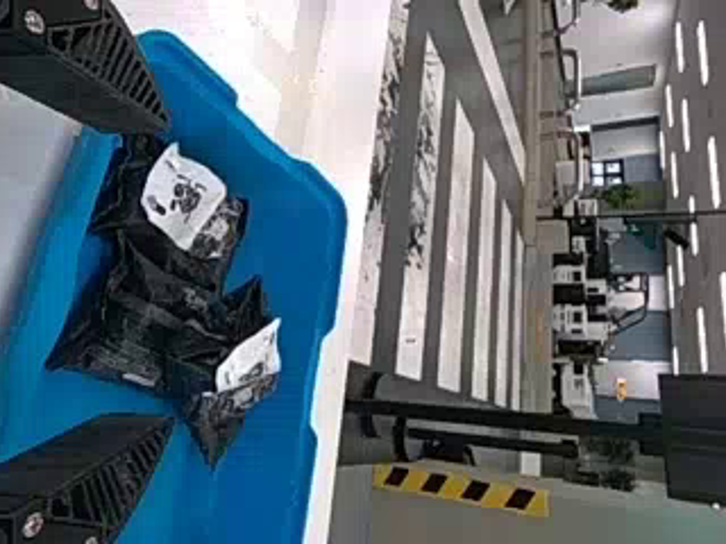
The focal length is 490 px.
### Estimate the camera's range to the surface at (509, 175). Report lengths in m. Return JSON.
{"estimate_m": 5.91}

### Am I right that the surface at (454, 377) is closer to the camera than the surface at (552, 218), or not? Return JSON.
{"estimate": true}

### How much larger is the depth of the surface at (711, 517) than that of the surface at (10, 234) (m)? Return JSON.
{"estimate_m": 1.58}

### Please tell me the depth of the surface at (203, 44) as seen from the camera. Report lengths in m. Return JSON.
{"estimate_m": 0.40}

### How far does the surface at (504, 30) lie from the point of view of this shot (m)? Return JSON.
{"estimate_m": 5.88}

### Distance between the surface at (711, 517) and the surface at (203, 44) please
Report lengths in m. Return JSON.
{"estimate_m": 2.31}

### Could you work out the distance between the surface at (10, 234) and the surface at (454, 377) (m)? Return JSON.
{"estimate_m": 3.64}

